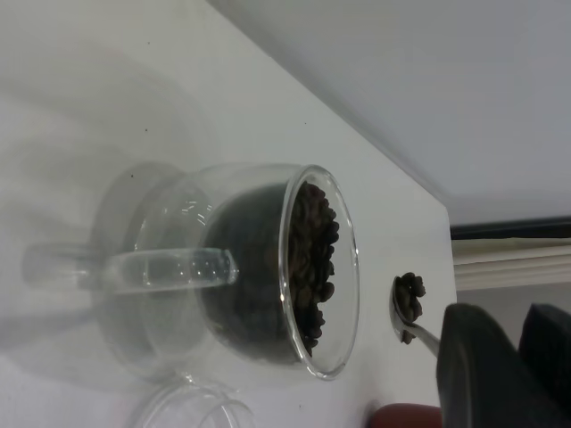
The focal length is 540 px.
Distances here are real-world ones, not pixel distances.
| measured distance the point at (x=261, y=407) to the point at (x=220, y=40) | 221 mm |
| the point at (x=261, y=407) depth | 327 mm |
| closest to lens, the point at (x=220, y=40) or the point at (x=136, y=383) | the point at (x=136, y=383) |
| distance camera to the point at (x=466, y=188) | 899 mm |
| measured depth of the point at (x=4, y=157) | 188 mm |
| camera-to-point at (x=387, y=199) distance | 644 mm |
| distance from camera to the point at (x=452, y=111) | 570 mm |
